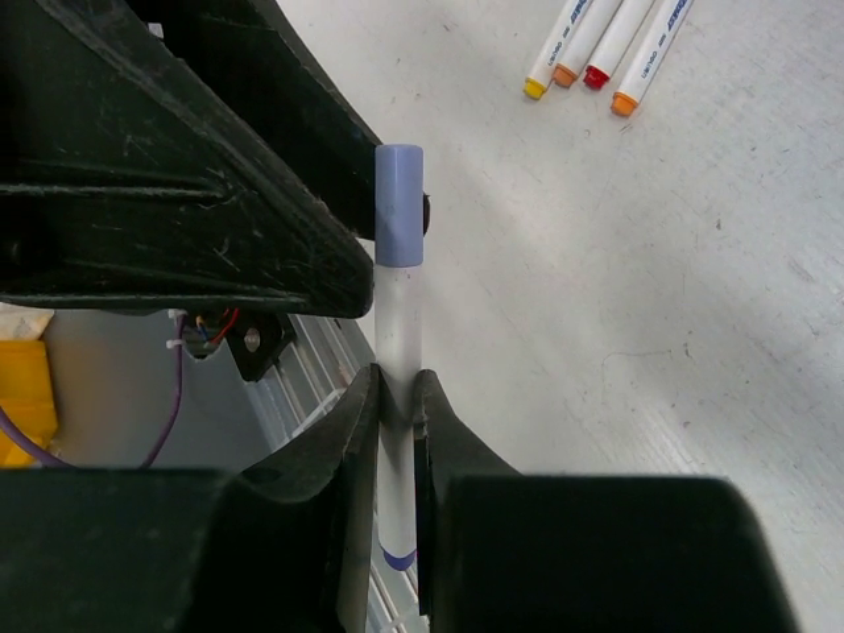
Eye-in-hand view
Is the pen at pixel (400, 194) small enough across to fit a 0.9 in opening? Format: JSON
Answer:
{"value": true}
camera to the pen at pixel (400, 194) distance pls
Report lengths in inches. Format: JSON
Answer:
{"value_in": 5.1}
